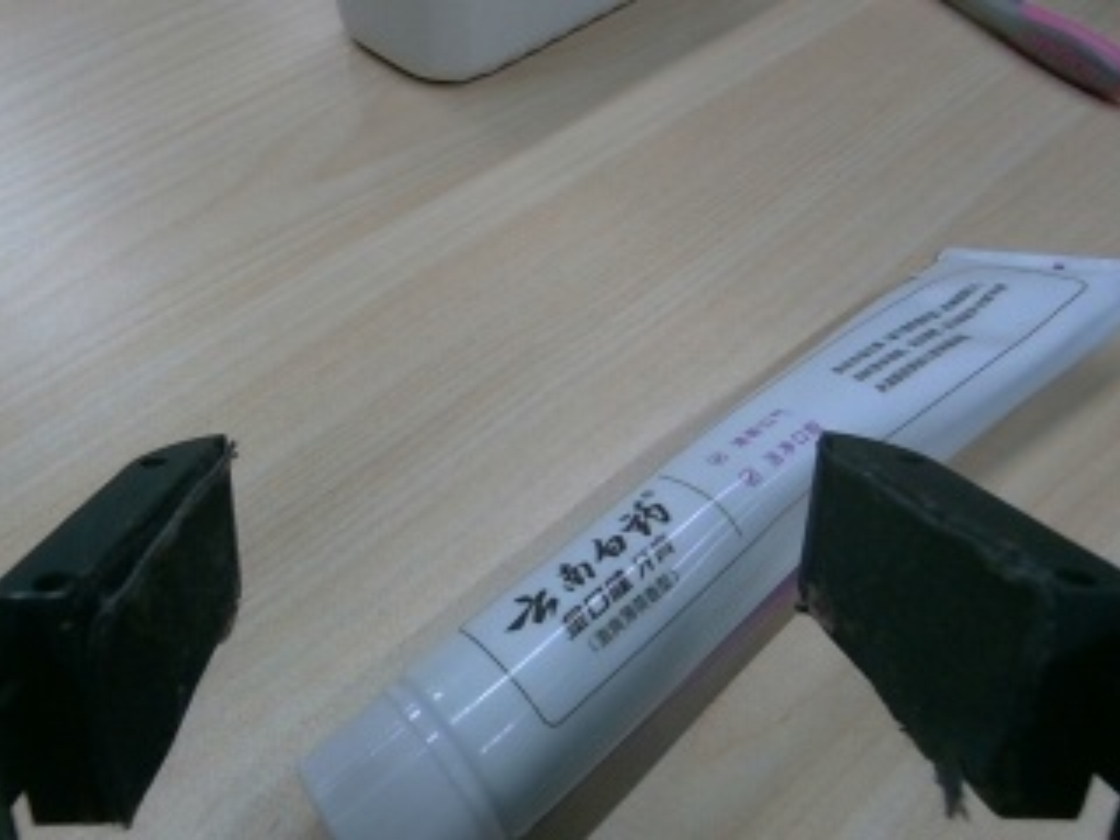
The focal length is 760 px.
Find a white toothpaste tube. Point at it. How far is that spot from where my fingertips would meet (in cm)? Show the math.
Where the fingertips would meet: at (526, 470), depth ~ 11.4 cm
White toothpaste tube: at (516, 705), depth ~ 10.8 cm
Forward = object depth - fingertip depth = 10.8 - 11.4 = -0.6 cm
Right of the fingertips ~ -0.2 cm
Down from the fingertips ~ 3.3 cm
Distance = sqrt(forward**2 + right**2 + down**2) = sqrt((-0.6)**2 + (-0.2)**2 + 3.3**2) = 3.4 cm
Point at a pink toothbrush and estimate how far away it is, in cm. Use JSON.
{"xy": [1114, 64], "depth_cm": 23.3}
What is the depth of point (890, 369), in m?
0.145
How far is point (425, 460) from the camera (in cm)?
16.4
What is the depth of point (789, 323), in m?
0.185
